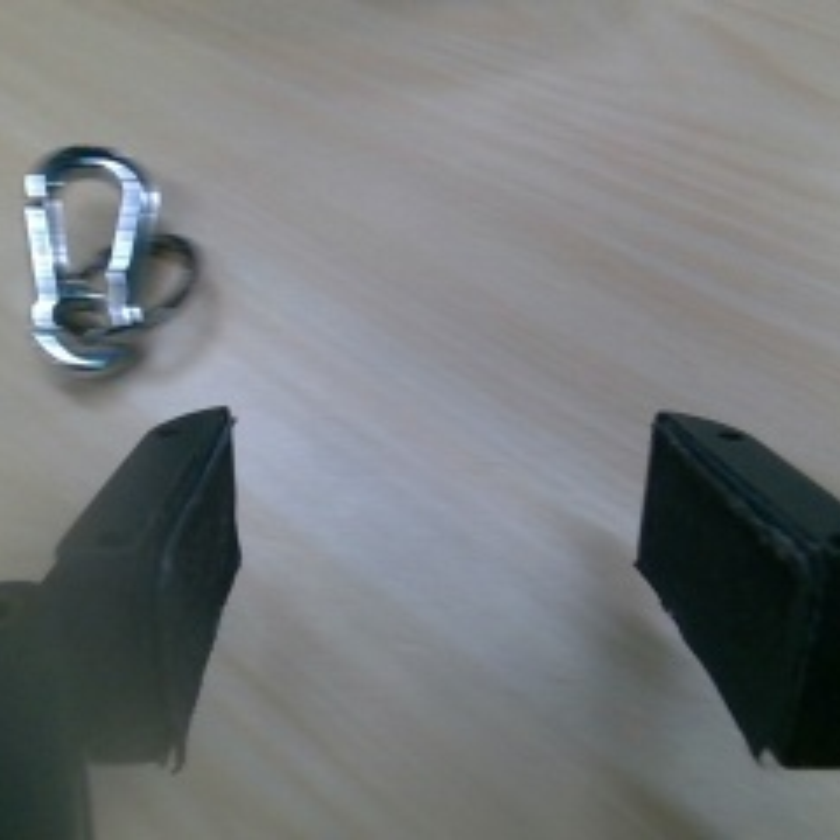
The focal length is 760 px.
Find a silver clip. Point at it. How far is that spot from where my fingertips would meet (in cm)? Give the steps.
Where the fingertips would meet: at (433, 463), depth ~ 11.2 cm
Silver clip: at (89, 313), depth ~ 15.4 cm
Forward = object depth - fingertip depth = 15.4 - 11.2 = 4.2 cm
Right of the fingertips ~ -6.6 cm
Down from the fingertips ~ -2.8 cm
Straight-line distance = sqrt(forward**2 + right**2 + down**2) = sqrt(4.2**2 + (-6.6)**2 + (-2.8)**2) = 8.3 cm
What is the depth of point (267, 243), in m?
0.159
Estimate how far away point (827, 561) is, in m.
0.066
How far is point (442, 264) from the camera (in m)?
0.152
